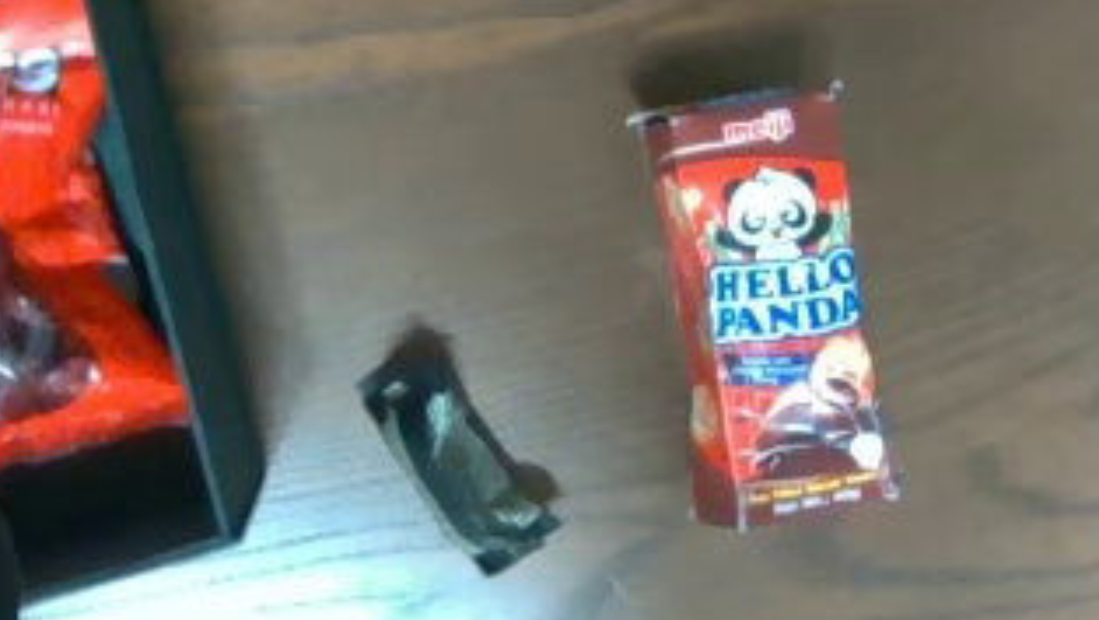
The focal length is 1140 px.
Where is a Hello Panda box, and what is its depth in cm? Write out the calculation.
Pixel: (750, 162)
Edge pixels: (734, 100), (801, 511)
Size in the image = √((801 - 734)² + (511 - 100)²) = 416 px
True size ≈ 14.0 cm
Depth = focal length · true size / size in the image = 1140 · 14.0 / 416 = 38.4 cm
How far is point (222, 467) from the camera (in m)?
0.33
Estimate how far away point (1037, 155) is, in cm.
44.7
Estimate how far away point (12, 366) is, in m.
0.34
